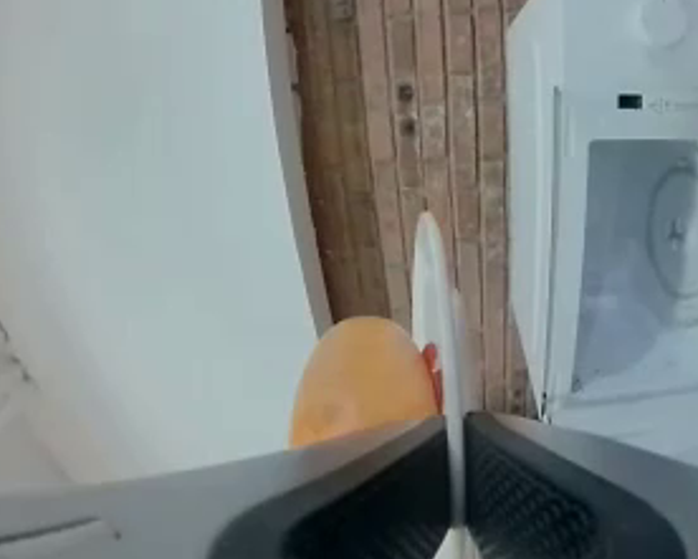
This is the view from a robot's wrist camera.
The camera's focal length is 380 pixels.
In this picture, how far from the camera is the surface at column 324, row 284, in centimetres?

approximately 94.8 centimetres

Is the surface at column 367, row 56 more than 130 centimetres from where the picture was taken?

no

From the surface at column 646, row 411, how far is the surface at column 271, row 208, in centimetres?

approximately 72.1 centimetres

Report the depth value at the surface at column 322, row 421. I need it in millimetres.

approximately 145 millimetres

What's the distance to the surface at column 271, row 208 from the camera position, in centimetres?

approximately 78.7 centimetres

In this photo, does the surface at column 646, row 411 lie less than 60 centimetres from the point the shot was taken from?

yes

